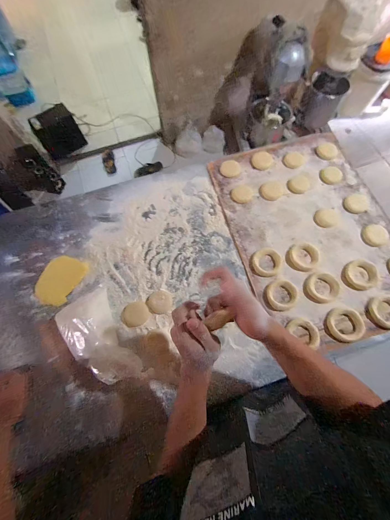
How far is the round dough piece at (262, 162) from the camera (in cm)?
67.2
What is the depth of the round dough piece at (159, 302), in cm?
54.2
